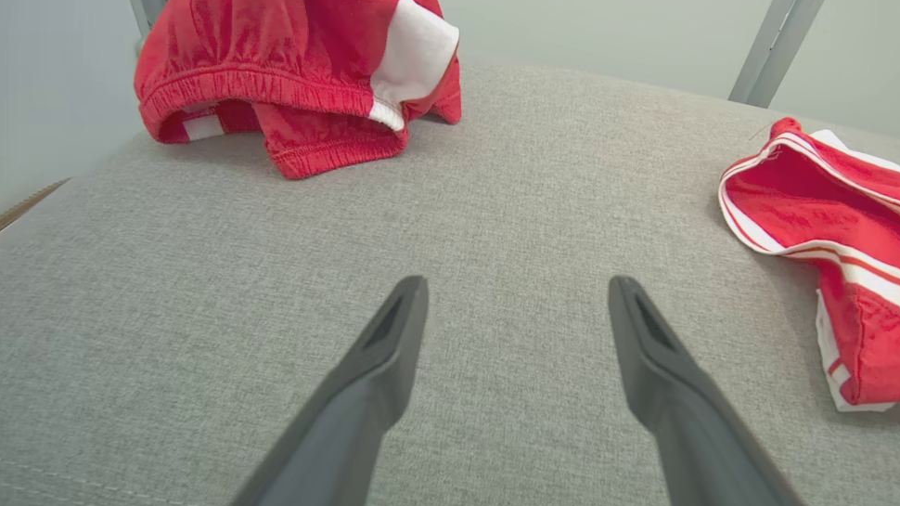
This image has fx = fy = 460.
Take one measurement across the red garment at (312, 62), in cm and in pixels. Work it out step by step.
Real size ≈ 18.7 cm
Opposite edges: (139, 62), (456, 62)
Size in pixels = 456 - 139 = 317 px
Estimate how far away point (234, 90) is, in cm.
23.3
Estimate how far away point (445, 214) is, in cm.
26.0
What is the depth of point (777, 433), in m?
0.196
